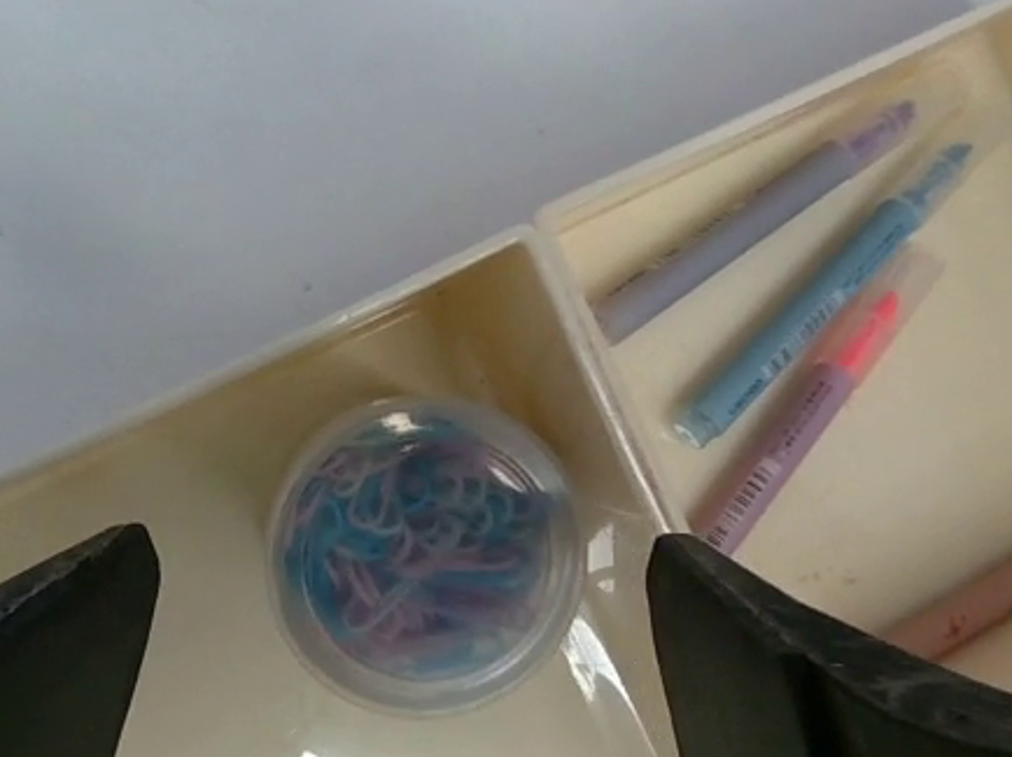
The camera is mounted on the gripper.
* **width (the jar) (centimeters):** 5.7
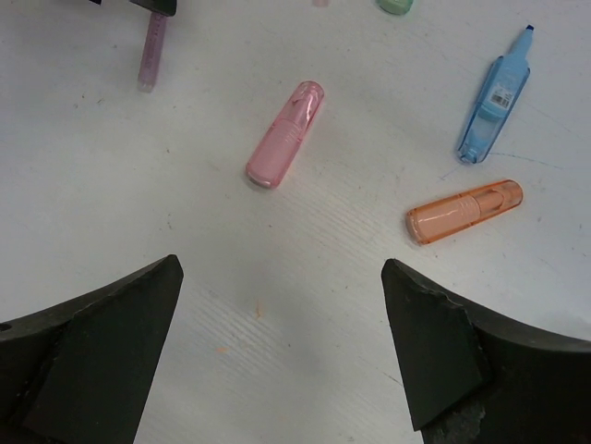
* **width (the chunky pink marker at [284, 136]) (centimeters):** 2.5
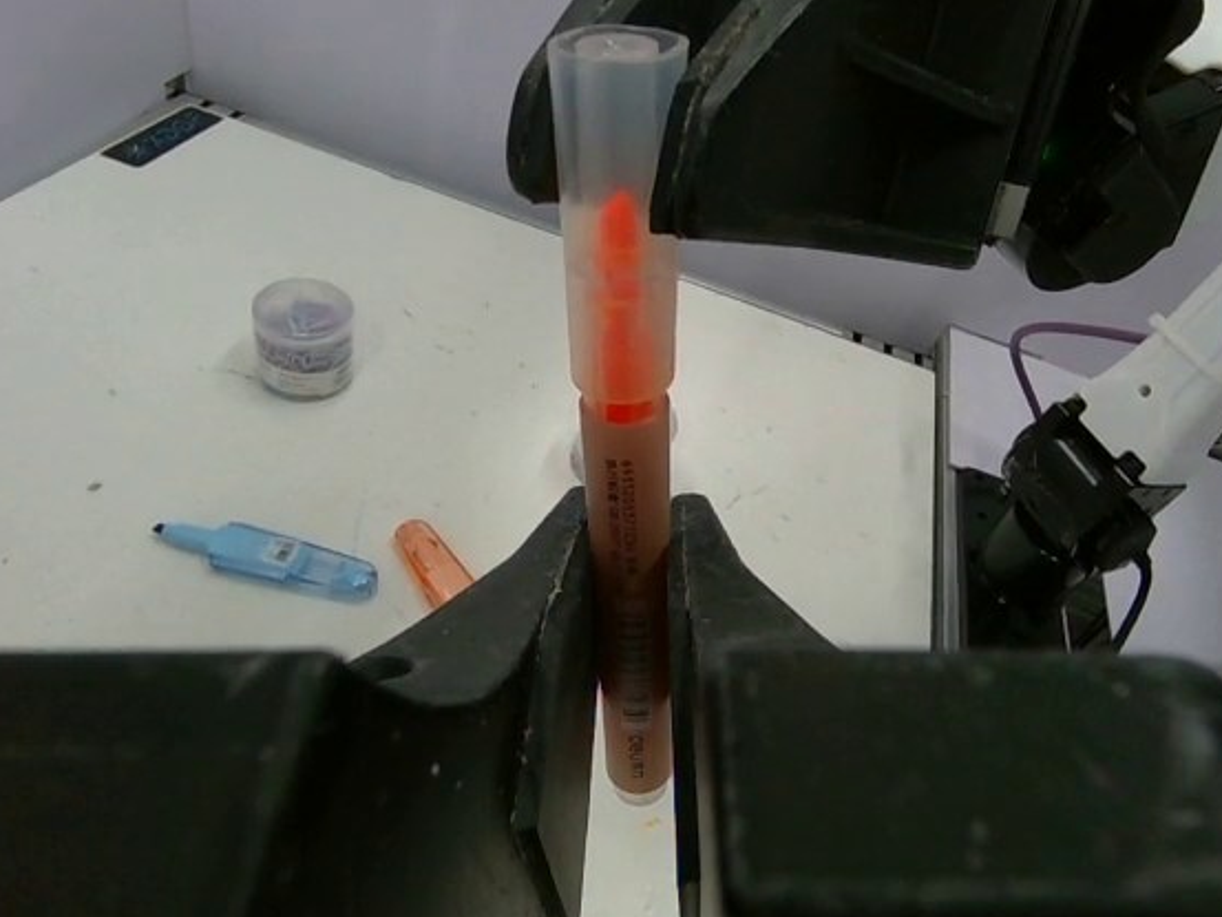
* **width (the small round jar) (centimeters):** 5.5
